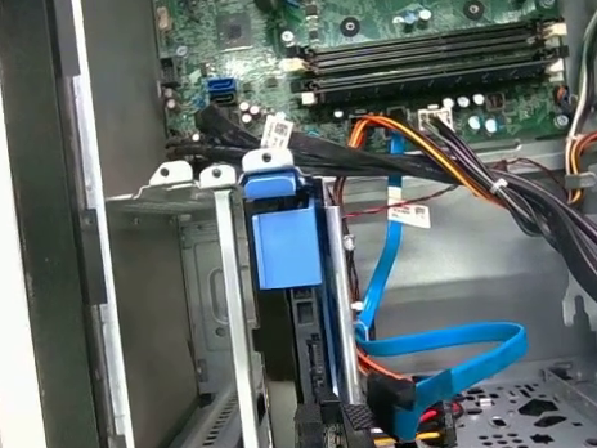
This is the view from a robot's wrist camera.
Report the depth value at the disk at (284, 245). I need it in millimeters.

around 175 millimeters

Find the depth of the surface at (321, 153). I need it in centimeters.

around 24.8 centimeters

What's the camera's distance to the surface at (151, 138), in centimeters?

around 27.8 centimeters

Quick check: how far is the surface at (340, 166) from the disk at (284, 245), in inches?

around 3.5 inches

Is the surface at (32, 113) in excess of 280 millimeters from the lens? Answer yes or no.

no

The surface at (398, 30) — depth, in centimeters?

around 31.2 centimeters

